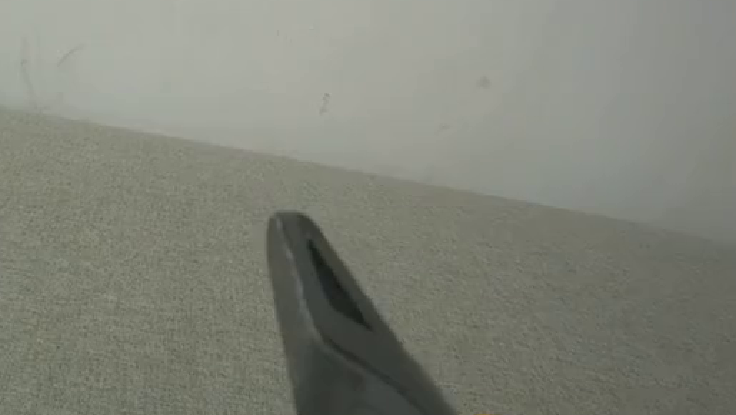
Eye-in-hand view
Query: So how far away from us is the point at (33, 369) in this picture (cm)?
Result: 25.7
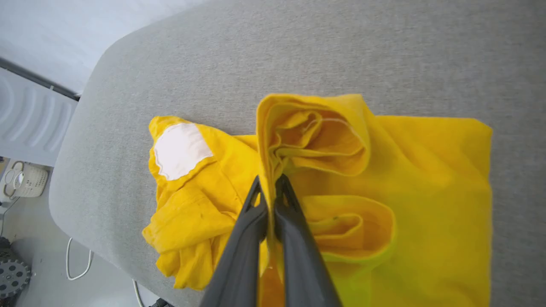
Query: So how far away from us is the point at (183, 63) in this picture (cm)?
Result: 32.0
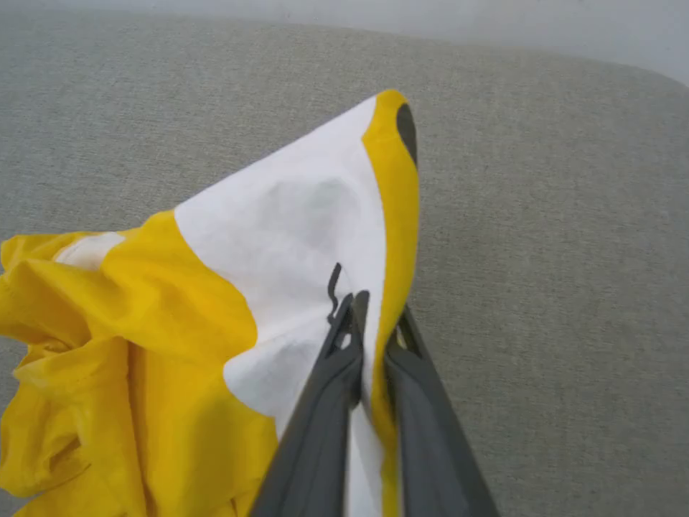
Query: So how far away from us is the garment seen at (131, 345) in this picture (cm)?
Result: 15.3
